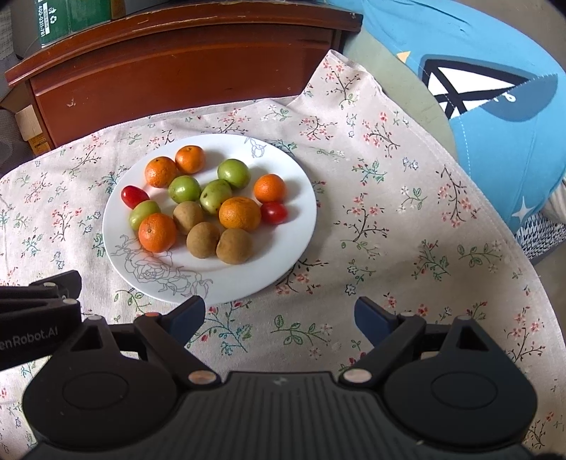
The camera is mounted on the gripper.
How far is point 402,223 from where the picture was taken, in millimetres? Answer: 258 millimetres.
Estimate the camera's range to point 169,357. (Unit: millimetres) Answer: 63 millimetres.
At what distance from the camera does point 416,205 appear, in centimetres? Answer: 24.5 centimetres.
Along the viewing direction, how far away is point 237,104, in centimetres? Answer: 34.4 centimetres.
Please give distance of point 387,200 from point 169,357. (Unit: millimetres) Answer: 270 millimetres.
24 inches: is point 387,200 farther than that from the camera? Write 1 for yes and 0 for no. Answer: 0
